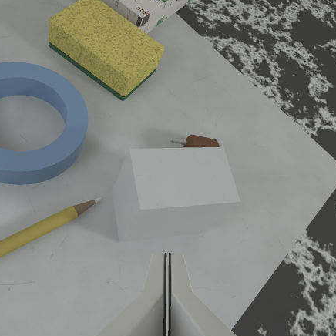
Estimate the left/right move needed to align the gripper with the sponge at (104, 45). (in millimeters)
63mm to the left
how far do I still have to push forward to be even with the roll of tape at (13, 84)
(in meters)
0.195m
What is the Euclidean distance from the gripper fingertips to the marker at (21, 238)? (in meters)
0.162m
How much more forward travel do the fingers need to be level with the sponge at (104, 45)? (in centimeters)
23.1cm
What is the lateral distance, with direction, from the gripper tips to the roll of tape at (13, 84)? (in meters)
0.139m to the left
